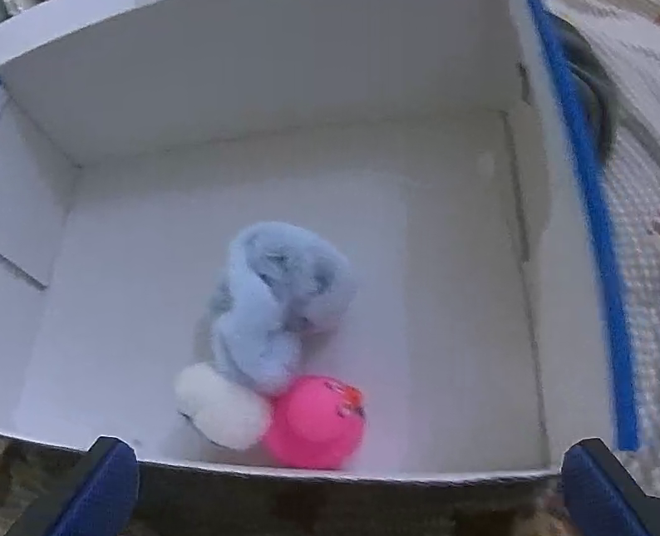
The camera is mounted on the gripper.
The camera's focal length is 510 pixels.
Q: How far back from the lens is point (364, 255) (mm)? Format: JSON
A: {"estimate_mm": 282}
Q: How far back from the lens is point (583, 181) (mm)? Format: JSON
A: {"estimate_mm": 144}
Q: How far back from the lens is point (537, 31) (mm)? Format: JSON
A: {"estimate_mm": 176}
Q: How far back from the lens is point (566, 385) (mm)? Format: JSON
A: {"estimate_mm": 182}
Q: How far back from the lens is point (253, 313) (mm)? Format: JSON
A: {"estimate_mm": 211}
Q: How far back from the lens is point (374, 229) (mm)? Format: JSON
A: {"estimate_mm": 288}
